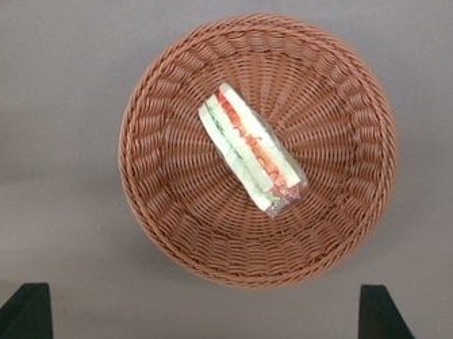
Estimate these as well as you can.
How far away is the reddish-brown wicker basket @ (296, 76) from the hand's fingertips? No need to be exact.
44 cm.
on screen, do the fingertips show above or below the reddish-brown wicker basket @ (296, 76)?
Below.
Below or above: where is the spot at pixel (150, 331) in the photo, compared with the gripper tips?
Below.
